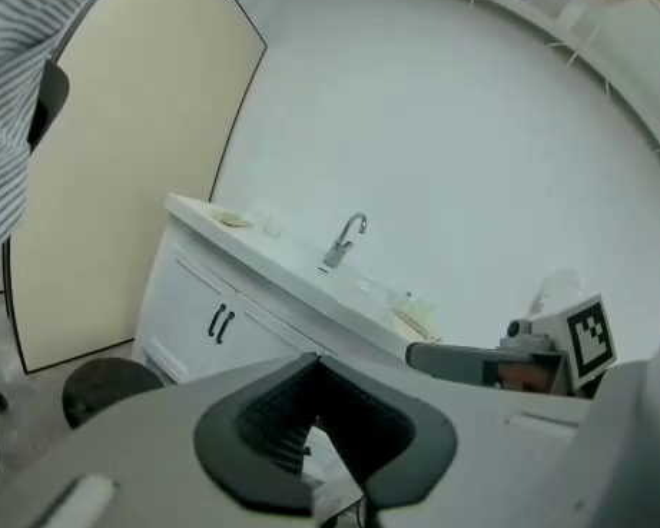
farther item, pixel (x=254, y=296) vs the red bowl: no red bowl in view
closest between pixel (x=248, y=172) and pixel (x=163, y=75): pixel (x=163, y=75)
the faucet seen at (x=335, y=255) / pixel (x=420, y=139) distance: 66.9 cm
